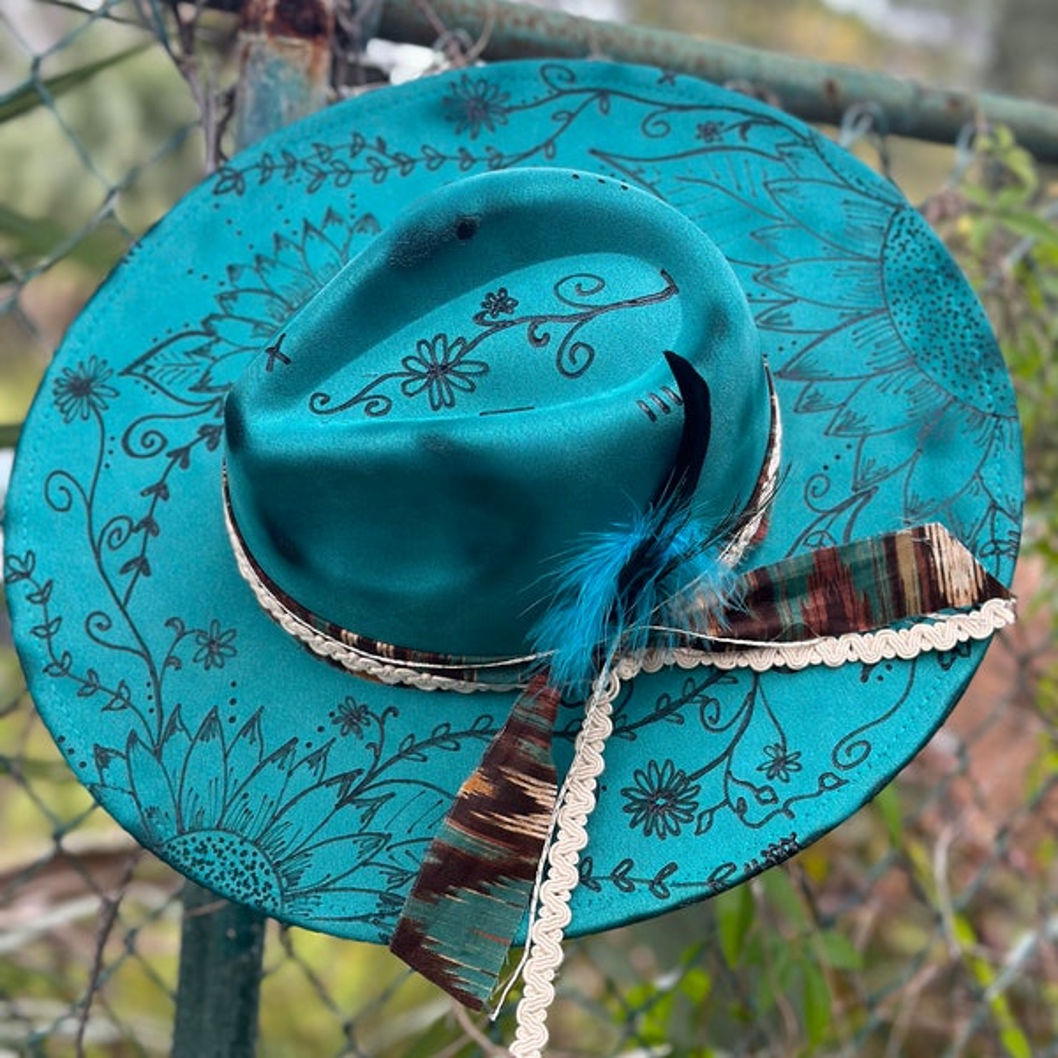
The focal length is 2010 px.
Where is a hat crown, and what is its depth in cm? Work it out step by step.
Location: (485, 408)
Edge pixels: (258, 561), (718, 254)
Size in the image = sqrt((718 - 258)**2 + (561 - 254)**2) = 553 px
Actual size ~ 18.6 cm
Distance from the camera = focal length * actual size / size in the image = 2010 * 18.6 / 553 = 67.6 cm
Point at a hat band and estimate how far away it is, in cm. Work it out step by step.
Location: (450, 665)
Edge pixels: (297, 639), (767, 512)
Size in the image = sqrt((767 - 297)**2 + (639 - 512)**2) = 487 px
Actual size ~ 17.3 cm
Distance from the camera = focal length * actual size / size in the image = 2010 * 17.3 / 487 = 71.4 cm
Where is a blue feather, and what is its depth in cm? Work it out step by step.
Location: (642, 568)
Edge pixels: (572, 692), (706, 385)
Size in the image = sqrt((706 - 572)**2 + (692 - 385)**2) = 335 px
Actual size ~ 11.4 cm
Distance from the camera = focal length * actual size / size in the image = 2010 * 11.4 / 335 = 68.4 cm
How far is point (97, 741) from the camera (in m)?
0.725
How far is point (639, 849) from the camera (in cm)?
68.1
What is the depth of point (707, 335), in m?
0.669
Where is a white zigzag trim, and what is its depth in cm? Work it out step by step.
Location: (852, 642)
Edge pixels: (644, 670), (1014, 618)
Size in the image = sqrt((1014 - 644)**2 + (670 - 618)**2) = 374 px
Actual size ~ 12.9 cm
Distance from the camera = focal length * actual size / size in the image = 2010 * 12.9 / 374 = 69.3 cm
